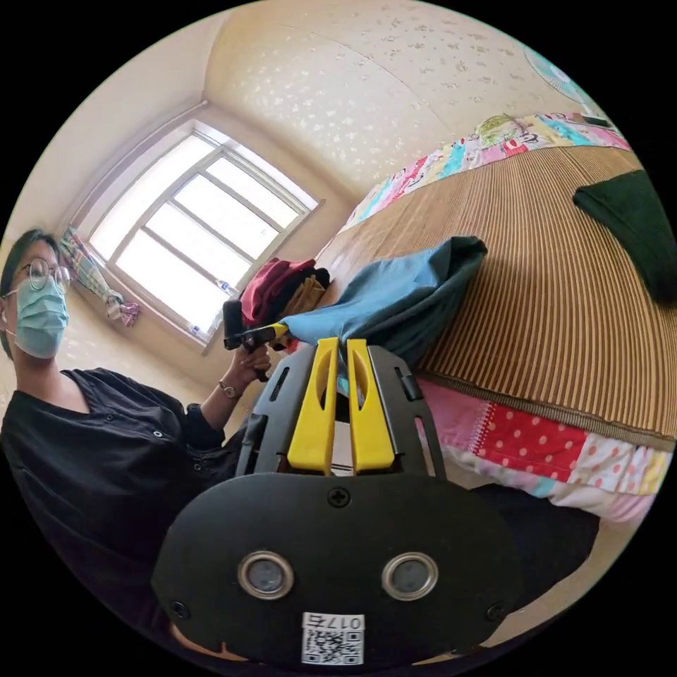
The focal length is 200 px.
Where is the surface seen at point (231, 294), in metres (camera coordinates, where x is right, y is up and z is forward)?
(-0.930, 0.442, 1.532)

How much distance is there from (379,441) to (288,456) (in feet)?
0.105

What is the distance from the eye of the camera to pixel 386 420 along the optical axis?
0.237ft

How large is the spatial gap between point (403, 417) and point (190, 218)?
229.2 centimetres

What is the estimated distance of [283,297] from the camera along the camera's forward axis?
66.3 cm

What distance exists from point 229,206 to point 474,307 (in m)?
2.225

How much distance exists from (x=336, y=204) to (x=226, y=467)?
7.421 feet

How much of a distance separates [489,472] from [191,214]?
2412mm

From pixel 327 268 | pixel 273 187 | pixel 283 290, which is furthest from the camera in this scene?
pixel 273 187

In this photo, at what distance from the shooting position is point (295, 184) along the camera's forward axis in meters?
1.552

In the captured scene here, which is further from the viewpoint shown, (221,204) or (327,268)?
(221,204)

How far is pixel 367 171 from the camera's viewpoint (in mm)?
1345

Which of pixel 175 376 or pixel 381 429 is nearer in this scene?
pixel 381 429

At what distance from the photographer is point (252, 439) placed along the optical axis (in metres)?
0.064

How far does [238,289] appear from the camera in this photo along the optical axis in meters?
1.597

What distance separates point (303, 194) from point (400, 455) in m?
2.256

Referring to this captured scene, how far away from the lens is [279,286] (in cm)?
64.5

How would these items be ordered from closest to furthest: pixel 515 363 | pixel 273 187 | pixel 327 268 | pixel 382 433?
pixel 382 433
pixel 515 363
pixel 327 268
pixel 273 187

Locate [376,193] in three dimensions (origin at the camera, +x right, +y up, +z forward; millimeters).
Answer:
(296, 1190, 1268)

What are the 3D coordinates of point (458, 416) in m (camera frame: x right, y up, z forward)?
(0.130, -0.077, 0.185)

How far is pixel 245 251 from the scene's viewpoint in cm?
163.3

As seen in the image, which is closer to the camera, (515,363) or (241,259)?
(515,363)

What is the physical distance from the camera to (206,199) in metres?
1.375
